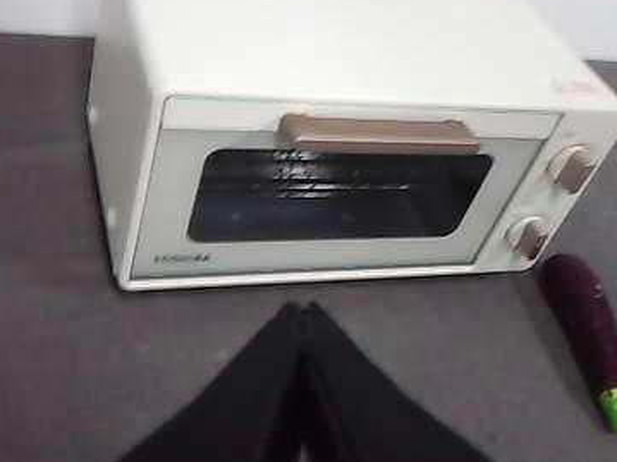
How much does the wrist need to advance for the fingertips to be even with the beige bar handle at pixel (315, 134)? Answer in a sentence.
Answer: In the gripper's forward direction, the gap from the tips to the beige bar handle at pixel (315, 134) measures 33.8 centimeters.
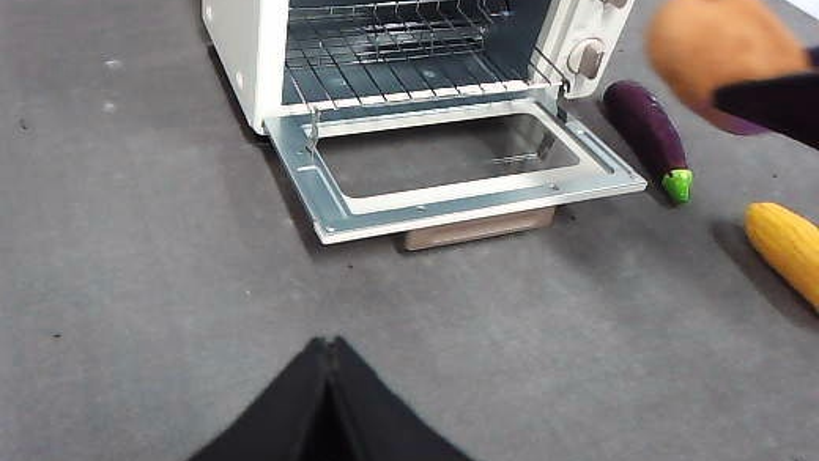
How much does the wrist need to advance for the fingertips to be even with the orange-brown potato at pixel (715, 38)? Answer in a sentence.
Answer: In the gripper's forward direction, the gap from the tips to the orange-brown potato at pixel (715, 38) measures 27.7 centimeters.
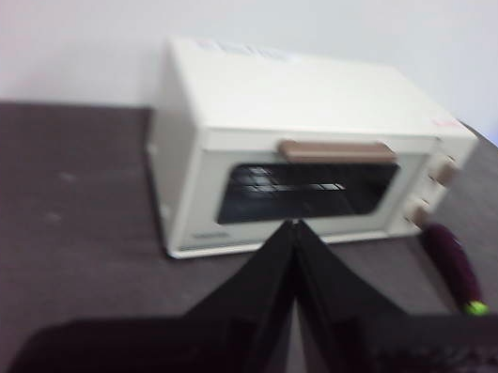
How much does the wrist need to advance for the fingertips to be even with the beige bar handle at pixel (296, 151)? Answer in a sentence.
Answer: In the gripper's forward direction, the gap from the tips to the beige bar handle at pixel (296, 151) measures 27.7 centimeters.
